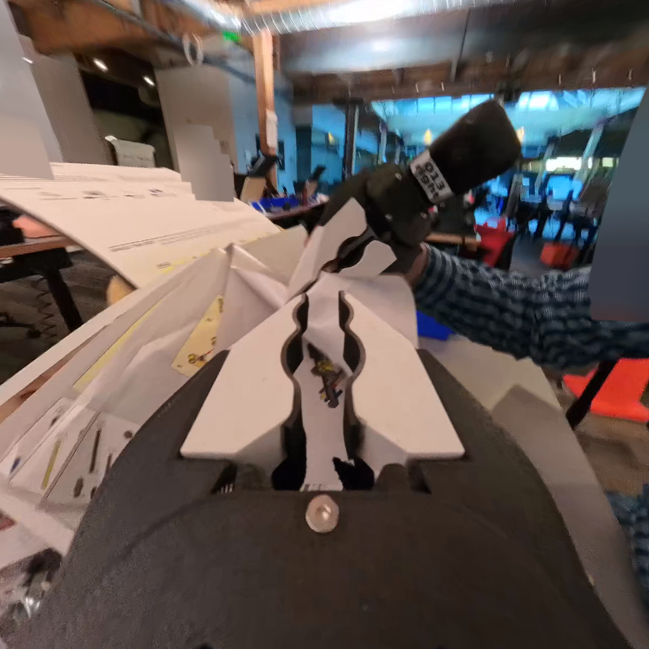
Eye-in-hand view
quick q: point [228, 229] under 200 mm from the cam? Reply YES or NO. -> NO.
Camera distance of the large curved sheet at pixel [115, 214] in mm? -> 275 mm.
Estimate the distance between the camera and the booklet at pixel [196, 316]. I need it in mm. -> 240 mm.
